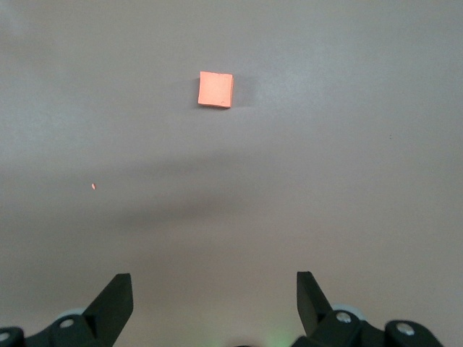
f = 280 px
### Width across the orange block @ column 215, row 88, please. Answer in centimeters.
Approximately 6.5 cm.

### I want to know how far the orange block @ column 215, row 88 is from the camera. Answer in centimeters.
54.5 cm, roughly.

